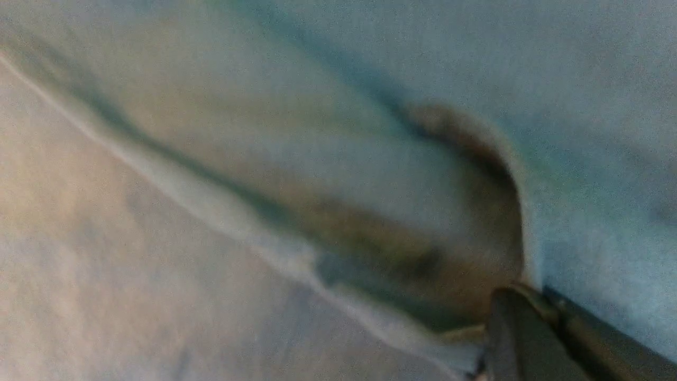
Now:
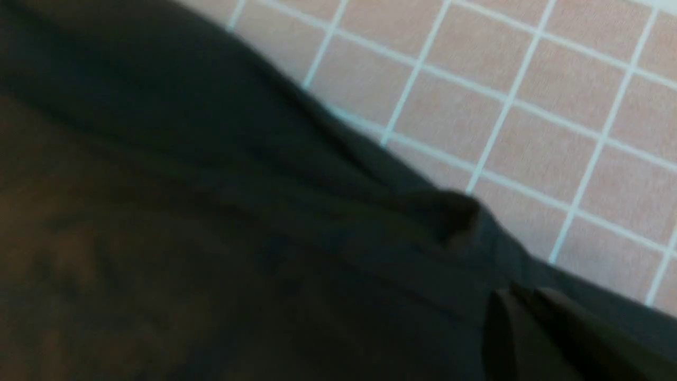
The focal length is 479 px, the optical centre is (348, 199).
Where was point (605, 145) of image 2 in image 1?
out of view
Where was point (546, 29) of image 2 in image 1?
out of view
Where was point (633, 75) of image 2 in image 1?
out of view
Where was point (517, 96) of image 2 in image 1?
out of view
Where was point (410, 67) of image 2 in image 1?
out of view
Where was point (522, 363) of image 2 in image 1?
on the gripper
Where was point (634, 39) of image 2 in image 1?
out of view
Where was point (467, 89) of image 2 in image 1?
out of view
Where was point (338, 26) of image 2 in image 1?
out of view
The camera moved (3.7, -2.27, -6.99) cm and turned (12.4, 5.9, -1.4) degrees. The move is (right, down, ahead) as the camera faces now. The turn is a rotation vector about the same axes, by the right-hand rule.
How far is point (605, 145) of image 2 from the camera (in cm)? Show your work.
Match in image 1: out of view, so can't triangulate
Estimated depth ~ 23.2 cm
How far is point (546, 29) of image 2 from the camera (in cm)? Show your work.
Match in image 1: out of view, so can't triangulate
Estimated depth ~ 23.8 cm
